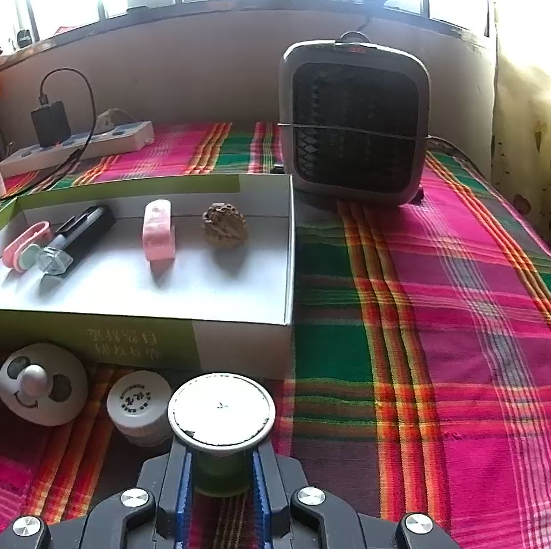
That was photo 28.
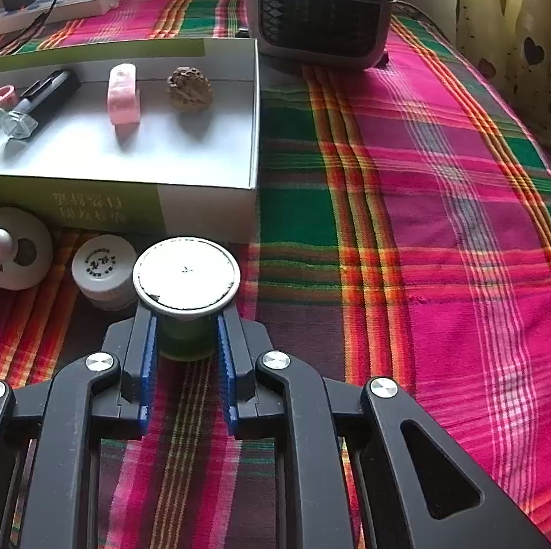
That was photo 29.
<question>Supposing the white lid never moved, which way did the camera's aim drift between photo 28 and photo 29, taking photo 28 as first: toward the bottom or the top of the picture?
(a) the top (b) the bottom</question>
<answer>(b)</answer>
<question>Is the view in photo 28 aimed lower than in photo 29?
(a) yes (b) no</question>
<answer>(b)</answer>
